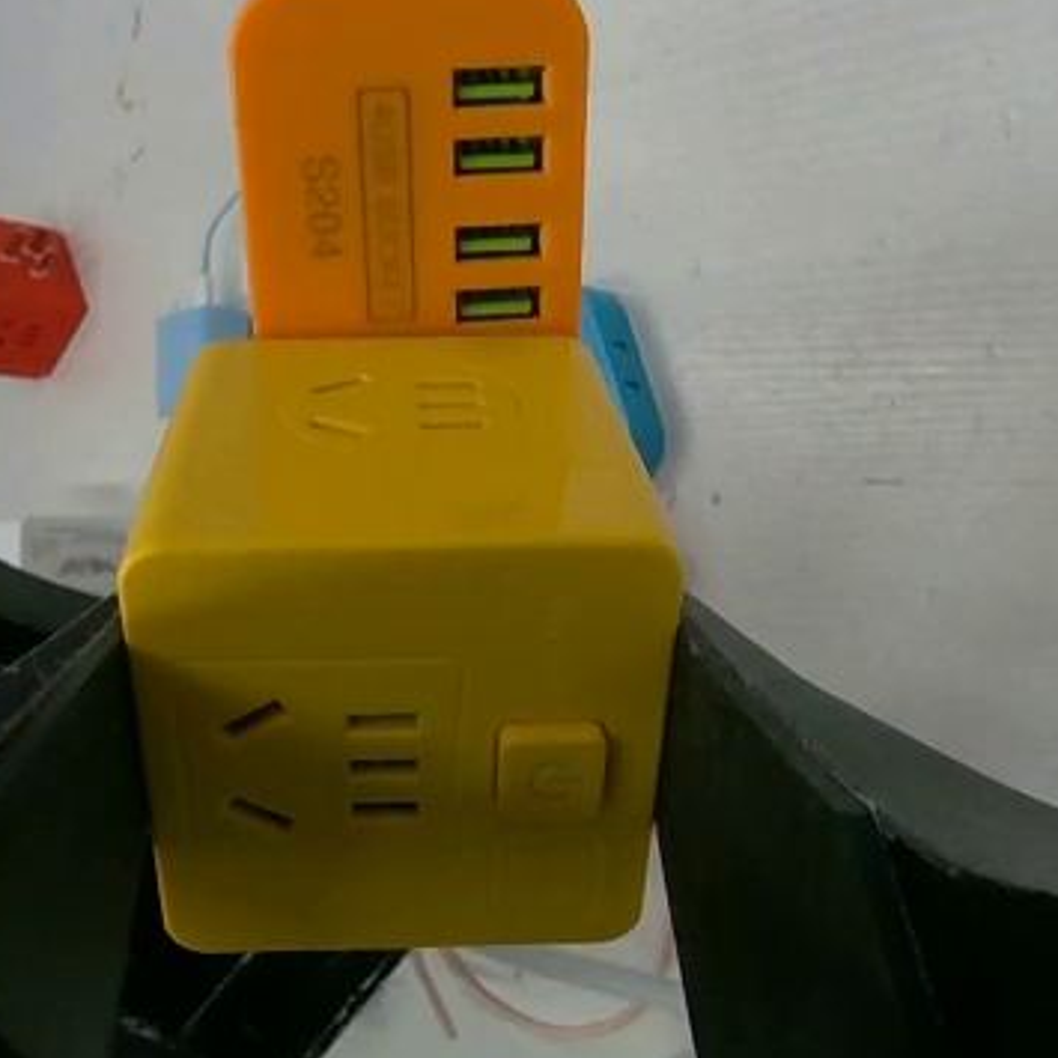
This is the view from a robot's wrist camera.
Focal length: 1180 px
I'm about to grab the yellow cube socket @ x=400, y=585. How wide is it in metres? -> 0.057 m.
Taking depth into account, what's the distance between the orange USB plug block @ x=406, y=93 and the yellow cube socket @ x=400, y=585 in metres? -> 0.069 m.
Which is closest to the camera between the yellow cube socket @ x=400, y=585 and the orange USB plug block @ x=406, y=93? -> The yellow cube socket.
